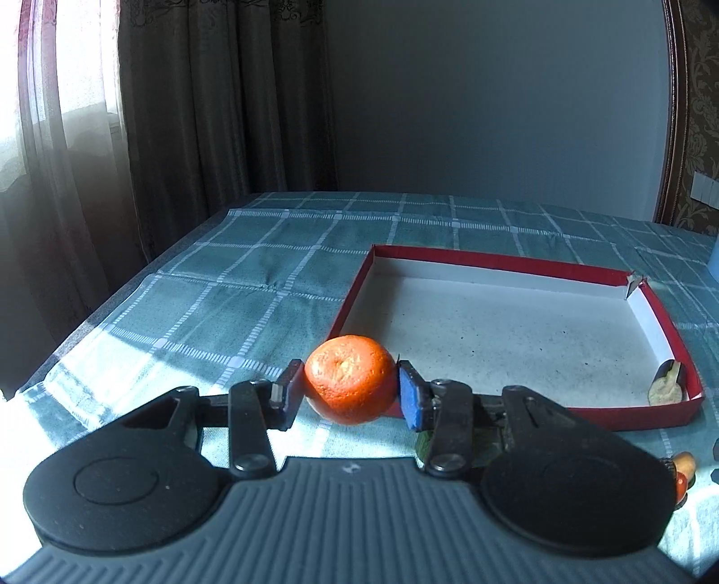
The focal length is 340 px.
<question>How far does point (x=569, y=427) lie from the point of view of this shot? Tell me briefly.</question>
<answer>Looks like 0.064 m.</answer>
<question>Next, the distance between point (x=570, y=306) and point (x=350, y=71). Tell me briefly.</question>
<answer>About 1.165 m apart.</answer>
<question>As seen in the photo, which lies farther from the camera: point (x=215, y=492) or point (x=350, y=71)? Tell me briefly.</question>
<answer>Point (x=350, y=71) is more distant.</answer>
<question>Give me the depth of point (x=570, y=306). Tell me briefly.</question>
<answer>Close to 0.297 m.</answer>
<question>Distance of point (x=142, y=307) from the lens? Tell me briefly.</question>
<answer>Roughly 0.335 m from the viewpoint.</answer>
